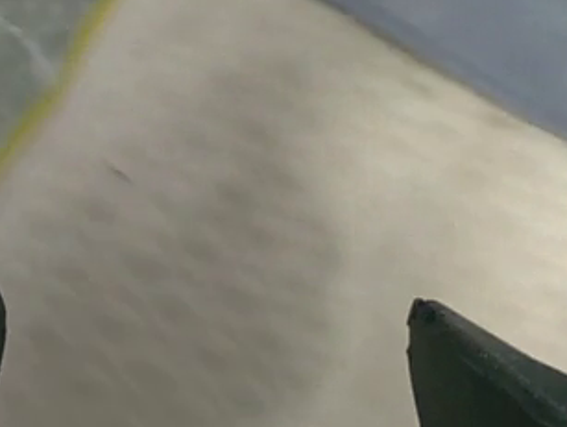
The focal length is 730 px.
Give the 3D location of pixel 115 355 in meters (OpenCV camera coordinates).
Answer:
(-0.044, 0.037, 0.184)

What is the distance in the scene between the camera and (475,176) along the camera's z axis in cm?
20.7

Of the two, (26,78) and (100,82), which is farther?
(26,78)

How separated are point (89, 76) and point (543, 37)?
12.5 cm

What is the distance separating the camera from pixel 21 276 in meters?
0.171

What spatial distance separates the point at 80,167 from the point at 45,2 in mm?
91

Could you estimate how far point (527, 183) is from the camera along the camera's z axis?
21.1 cm

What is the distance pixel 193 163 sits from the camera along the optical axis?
18.1cm

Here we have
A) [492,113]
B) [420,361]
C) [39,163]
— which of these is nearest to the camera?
[420,361]

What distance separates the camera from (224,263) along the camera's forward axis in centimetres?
18.9

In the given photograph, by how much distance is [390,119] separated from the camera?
0.199 meters

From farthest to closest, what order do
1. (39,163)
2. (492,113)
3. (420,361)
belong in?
(492,113)
(39,163)
(420,361)

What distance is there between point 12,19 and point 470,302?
0.170 metres

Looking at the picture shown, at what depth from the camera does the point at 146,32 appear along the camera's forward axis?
178 millimetres

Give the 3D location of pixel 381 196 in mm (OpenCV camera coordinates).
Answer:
(26, -5, 200)

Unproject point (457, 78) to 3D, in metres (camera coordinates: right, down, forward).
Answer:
(0.047, -0.037, 0.203)

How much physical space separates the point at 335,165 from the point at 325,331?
4.6 centimetres

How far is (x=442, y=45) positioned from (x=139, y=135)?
0.085 metres

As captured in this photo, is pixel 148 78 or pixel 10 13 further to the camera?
pixel 10 13

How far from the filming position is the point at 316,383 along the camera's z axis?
20.2 centimetres

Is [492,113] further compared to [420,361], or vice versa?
[492,113]

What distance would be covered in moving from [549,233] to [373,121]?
0.062 meters

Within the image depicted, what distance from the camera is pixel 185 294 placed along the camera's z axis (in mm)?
187
